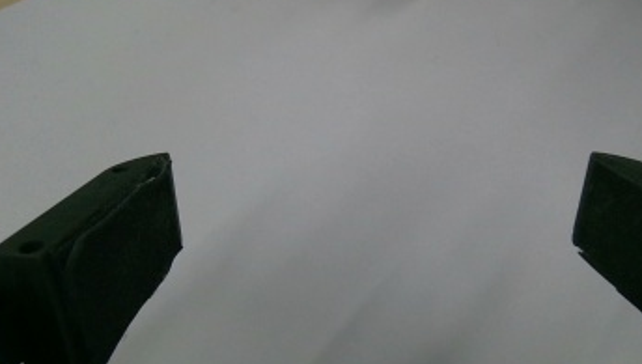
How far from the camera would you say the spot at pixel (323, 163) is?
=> About 18.1 cm.
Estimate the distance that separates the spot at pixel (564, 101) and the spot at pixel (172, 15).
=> About 23.8 cm.
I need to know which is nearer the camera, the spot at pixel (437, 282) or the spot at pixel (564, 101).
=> The spot at pixel (437, 282).
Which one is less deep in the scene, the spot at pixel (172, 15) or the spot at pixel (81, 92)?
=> The spot at pixel (81, 92).
